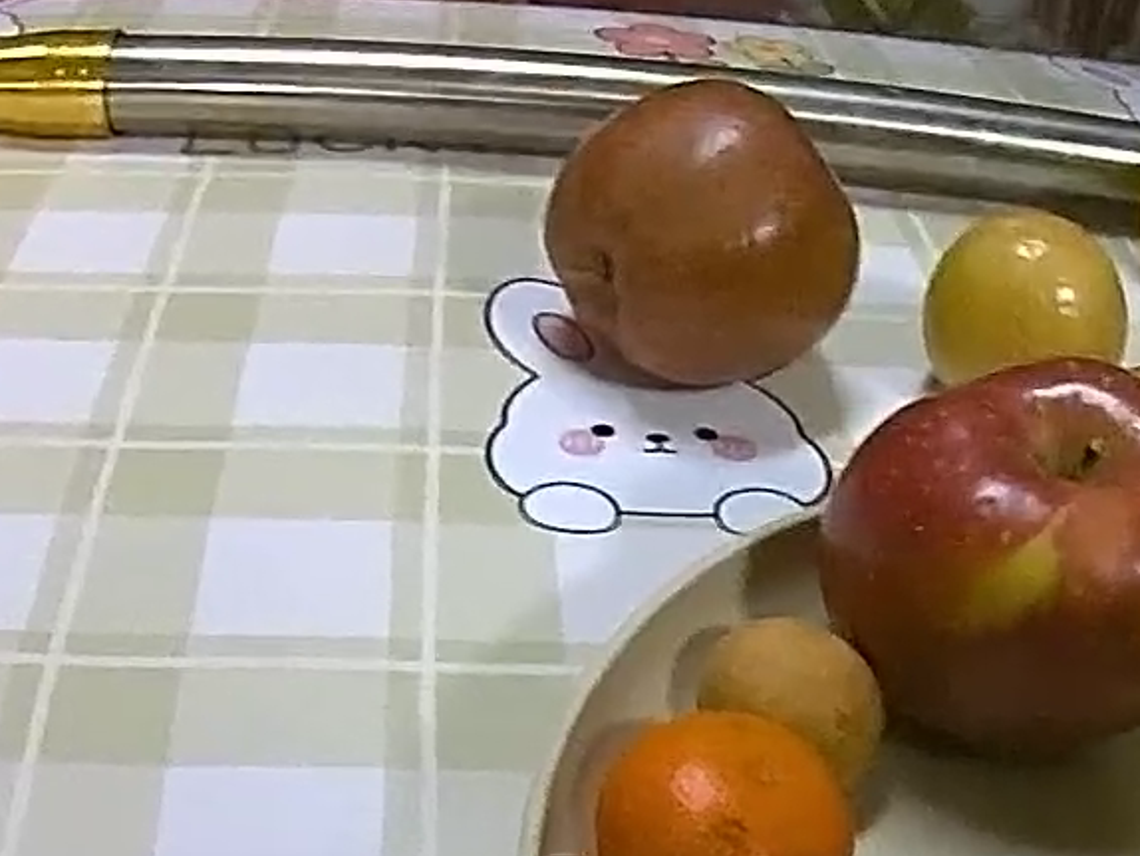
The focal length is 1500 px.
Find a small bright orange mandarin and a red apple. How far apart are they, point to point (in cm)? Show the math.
Small bright orange mandarin: pixel (717, 817), depth ≈ 19.2 cm
Red apple: pixel (1037, 539), depth ≈ 21.1 cm
Difference across the image ≈ 5.8 cm
Depth difference = 21.1 - 19.2 = 1.9 cm
Total distance = √(difference across the image² + depth difference²) = √(5.8² + 1.9²) = 6.1 cm
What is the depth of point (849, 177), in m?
0.421
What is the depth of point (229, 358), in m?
0.309
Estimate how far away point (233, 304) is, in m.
0.326
